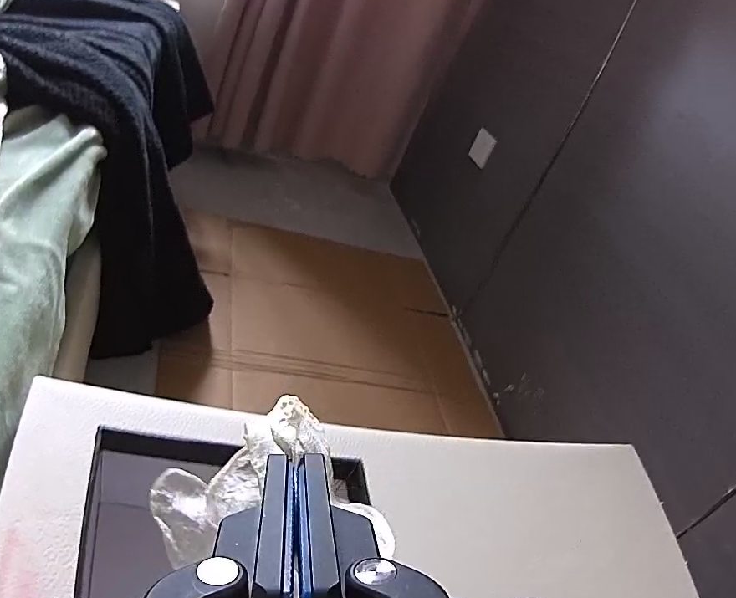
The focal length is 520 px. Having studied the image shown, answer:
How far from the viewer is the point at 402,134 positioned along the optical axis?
5.249 feet

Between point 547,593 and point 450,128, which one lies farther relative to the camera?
point 450,128

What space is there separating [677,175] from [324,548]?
87.6 centimetres

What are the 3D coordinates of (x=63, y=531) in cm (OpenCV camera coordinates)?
(-12.4, 9.6, 16.9)

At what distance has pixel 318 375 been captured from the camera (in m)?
0.945

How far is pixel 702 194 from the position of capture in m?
0.685

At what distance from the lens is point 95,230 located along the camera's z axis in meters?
0.556

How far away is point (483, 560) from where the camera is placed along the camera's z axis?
9.81 inches

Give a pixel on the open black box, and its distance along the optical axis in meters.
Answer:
[120, 508], 0.188 meters

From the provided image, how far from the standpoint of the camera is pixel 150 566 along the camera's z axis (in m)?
0.175

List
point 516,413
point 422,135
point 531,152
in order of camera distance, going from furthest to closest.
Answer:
point 422,135 → point 531,152 → point 516,413

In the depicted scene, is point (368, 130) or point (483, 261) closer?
point (483, 261)

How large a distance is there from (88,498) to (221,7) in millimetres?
1473

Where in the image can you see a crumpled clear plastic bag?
[288,424]

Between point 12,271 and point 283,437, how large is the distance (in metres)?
0.261

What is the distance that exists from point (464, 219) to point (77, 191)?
1061 millimetres

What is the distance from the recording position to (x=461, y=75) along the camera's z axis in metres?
1.418

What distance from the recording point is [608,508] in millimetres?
316

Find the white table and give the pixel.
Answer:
(497,508)

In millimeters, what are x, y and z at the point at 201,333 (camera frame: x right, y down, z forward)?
(-304, 62, 906)
